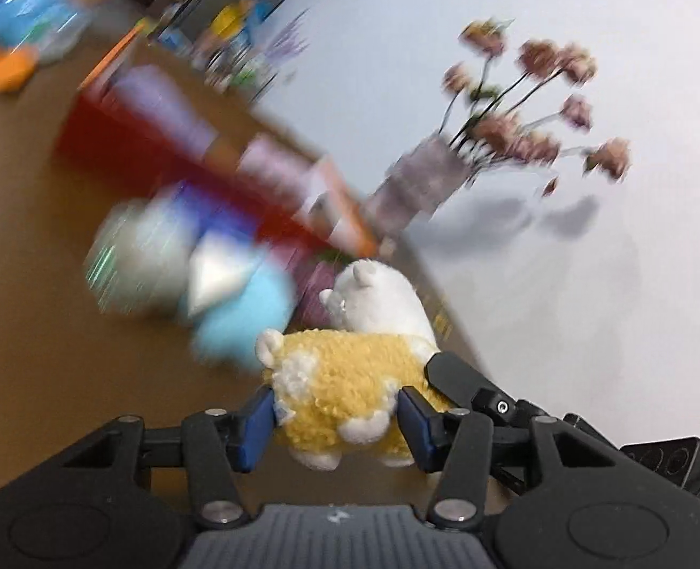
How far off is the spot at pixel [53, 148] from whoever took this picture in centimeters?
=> 24 cm
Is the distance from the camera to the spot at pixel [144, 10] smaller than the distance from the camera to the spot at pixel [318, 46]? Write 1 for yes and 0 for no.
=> 0
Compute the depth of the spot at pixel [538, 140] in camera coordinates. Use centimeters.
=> 65 cm
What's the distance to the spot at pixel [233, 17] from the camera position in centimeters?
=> 213 cm
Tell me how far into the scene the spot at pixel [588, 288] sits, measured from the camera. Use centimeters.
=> 71 cm
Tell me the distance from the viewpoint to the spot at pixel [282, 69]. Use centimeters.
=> 193 cm
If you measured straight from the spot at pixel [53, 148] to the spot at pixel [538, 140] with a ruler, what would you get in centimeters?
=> 72 cm
